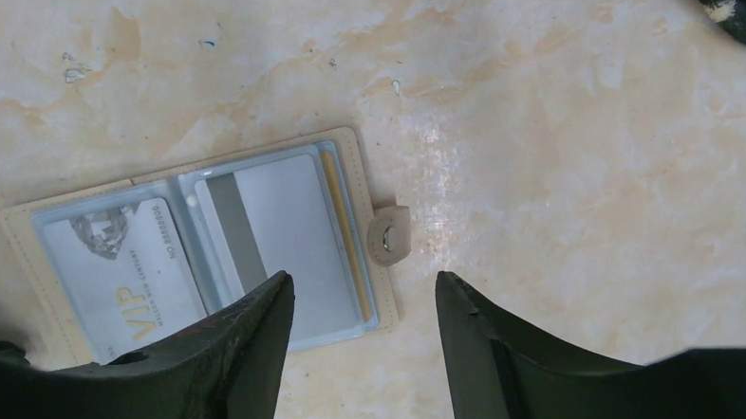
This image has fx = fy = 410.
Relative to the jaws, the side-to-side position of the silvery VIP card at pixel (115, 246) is eleven centimetres left.
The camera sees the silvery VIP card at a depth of eighteen centimetres.
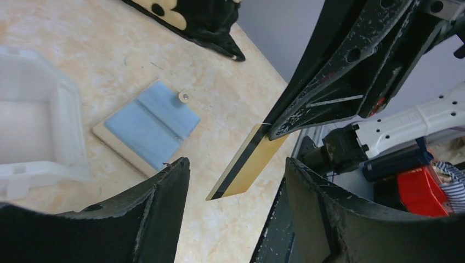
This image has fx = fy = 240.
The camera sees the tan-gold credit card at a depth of twenty centimetres.
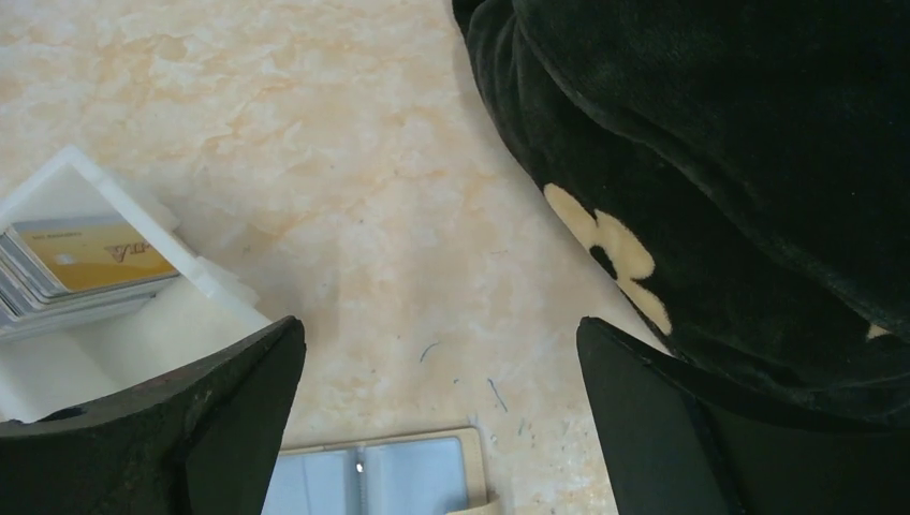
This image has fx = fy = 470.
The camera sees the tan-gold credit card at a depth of twenty-eight centimetres.
